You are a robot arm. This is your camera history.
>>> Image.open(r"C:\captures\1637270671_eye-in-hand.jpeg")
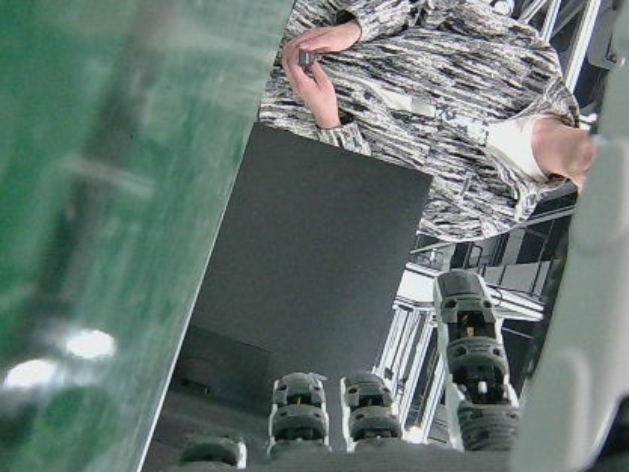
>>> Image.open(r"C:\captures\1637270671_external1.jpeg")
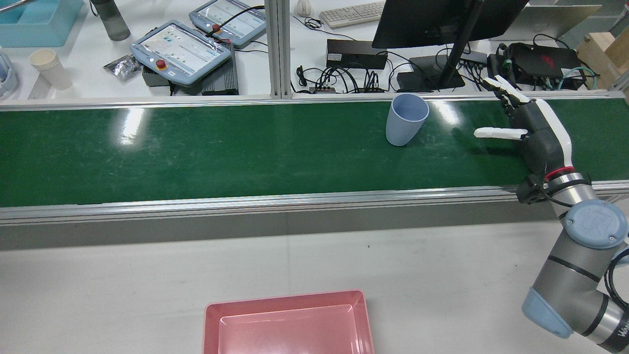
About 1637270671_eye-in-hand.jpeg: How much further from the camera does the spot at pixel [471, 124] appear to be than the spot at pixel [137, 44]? I'd say 1.22 metres.
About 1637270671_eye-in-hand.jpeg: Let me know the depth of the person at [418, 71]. About 1.31 metres.
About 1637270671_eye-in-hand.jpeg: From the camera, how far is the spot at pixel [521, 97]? The spot at pixel [521, 97] sits about 1.35 metres away.
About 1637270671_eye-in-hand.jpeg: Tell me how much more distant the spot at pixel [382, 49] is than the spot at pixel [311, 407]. My estimate is 1.08 metres.
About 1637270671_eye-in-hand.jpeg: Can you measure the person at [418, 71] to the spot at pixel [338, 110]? I get 0.17 metres.
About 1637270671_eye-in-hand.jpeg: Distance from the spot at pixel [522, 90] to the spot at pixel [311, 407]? It comes to 1.25 metres.
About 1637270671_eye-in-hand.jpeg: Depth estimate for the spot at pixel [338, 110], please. 1.29 metres or so.
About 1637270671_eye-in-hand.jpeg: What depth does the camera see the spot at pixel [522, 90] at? It's 1.35 metres away.
